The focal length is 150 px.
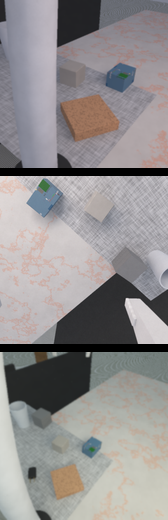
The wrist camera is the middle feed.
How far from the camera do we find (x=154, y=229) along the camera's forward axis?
16.27 inches

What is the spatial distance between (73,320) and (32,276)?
2.536 feet

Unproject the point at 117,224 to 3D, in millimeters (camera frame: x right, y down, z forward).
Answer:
(87, -94, 405)

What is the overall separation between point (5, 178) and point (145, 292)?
504 mm

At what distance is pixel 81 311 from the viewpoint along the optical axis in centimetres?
111.4

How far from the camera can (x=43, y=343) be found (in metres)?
1.56

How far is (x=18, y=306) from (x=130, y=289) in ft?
1.97

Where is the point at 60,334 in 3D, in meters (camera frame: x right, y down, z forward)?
(-0.171, 0.549, 1.135)

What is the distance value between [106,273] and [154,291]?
0.581 ft

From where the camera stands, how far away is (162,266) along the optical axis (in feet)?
1.18

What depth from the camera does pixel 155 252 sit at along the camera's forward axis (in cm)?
42.5

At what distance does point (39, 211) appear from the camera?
1.132 ft

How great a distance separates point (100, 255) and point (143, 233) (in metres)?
0.13

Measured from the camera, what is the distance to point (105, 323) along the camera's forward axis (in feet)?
2.80

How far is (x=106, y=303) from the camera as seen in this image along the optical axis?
95.9 cm

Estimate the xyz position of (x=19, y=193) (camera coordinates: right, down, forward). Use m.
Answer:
(-0.153, -0.159, 0.366)

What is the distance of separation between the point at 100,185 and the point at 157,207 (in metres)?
0.15

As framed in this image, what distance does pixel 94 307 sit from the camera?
1.03m
